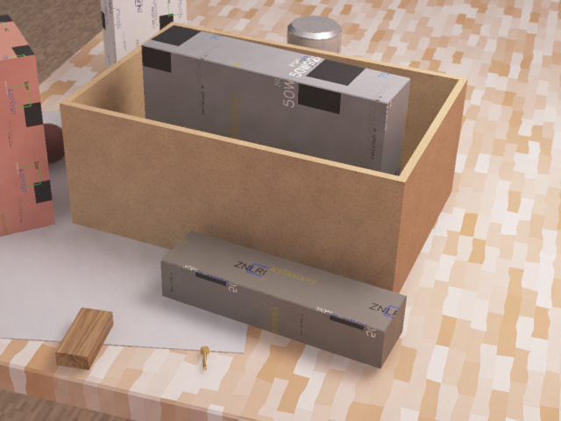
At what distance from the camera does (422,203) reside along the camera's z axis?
0.804 metres

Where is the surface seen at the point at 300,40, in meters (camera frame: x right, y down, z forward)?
(0.019, -0.161, 0.924)

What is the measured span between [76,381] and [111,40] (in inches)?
17.46

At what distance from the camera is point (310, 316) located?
0.728 metres

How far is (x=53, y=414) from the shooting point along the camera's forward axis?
6.388ft

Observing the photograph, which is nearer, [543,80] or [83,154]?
[83,154]

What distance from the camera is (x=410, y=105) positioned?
2.966 feet

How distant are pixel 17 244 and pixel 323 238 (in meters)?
0.273

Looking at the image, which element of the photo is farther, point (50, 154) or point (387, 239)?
point (50, 154)

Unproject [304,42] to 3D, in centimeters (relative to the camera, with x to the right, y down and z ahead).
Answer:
(2.3, -15.9, 92.3)

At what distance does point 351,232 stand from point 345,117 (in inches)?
3.53

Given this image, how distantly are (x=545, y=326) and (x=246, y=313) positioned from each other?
238mm

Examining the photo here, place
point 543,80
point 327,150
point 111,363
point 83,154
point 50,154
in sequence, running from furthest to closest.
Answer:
point 543,80
point 50,154
point 83,154
point 327,150
point 111,363

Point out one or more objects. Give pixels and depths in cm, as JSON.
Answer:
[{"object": "box", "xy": [285, 297], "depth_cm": 73.4}]

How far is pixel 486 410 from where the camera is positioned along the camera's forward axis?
692 millimetres

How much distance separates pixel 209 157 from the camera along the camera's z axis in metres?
0.778

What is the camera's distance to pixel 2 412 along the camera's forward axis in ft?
6.389

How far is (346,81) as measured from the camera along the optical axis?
2.505 feet
